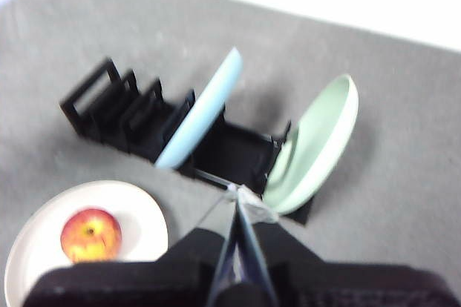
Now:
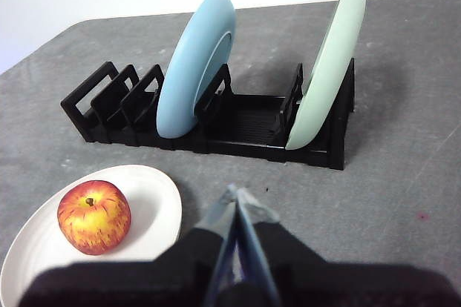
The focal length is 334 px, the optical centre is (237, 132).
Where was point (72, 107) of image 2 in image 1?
[70, 108]
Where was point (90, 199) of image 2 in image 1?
[91, 230]
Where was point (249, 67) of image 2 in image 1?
[242, 83]
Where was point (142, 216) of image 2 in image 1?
[130, 234]
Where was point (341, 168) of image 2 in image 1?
[304, 224]
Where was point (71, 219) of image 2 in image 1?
[73, 247]
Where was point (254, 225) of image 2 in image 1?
on the gripper
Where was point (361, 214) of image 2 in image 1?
hidden
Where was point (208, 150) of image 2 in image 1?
[194, 176]
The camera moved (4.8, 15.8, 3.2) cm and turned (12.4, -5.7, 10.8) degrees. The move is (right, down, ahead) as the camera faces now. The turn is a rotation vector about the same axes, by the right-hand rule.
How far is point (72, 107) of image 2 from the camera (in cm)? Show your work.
Same point in image 1: (70, 108)
Lens distortion: small
Corrected for the turn = (70, 108) rotated by (-12.4, 5.7, -10.8) degrees = (112, 208)
Disparity in y = 208 - 107 = 101 px
Pixels from centre = 208 - 132 = 76 px
Depth = (focal length * move down - pixels from centre * move ahead) / disparity = (334 * 15.8 - 76 * 3.2) / 101 = (5277.2 - 243.2) / 101 = 5034 / 101 = 49.8 cm
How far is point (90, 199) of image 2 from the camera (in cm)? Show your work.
Same point in image 1: (91, 230)
Lens distortion: small
Corrected for the turn = (91, 230) rotated by (-12.4, 5.7, -10.8) degrees = (145, 335)
Disparity in y = 335 - 199 = 136 px
Pixels from centre = 335 - 132 = 203 px
Depth = (focal length * move down - pixels from centre * move ahead) / disparity = (334 * 15.8 - 203 * 3.2) / 136 = (5277.2 - 649.6) / 136 = 4627.6 / 136 = 34.0 cm
